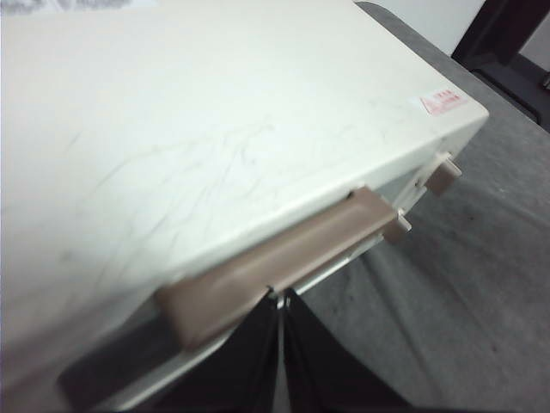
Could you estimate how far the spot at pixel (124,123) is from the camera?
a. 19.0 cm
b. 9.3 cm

a.

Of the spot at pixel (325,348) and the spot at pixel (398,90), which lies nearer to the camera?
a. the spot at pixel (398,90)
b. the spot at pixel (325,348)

b.

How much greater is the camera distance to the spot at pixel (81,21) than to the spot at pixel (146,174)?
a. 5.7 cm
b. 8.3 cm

a.

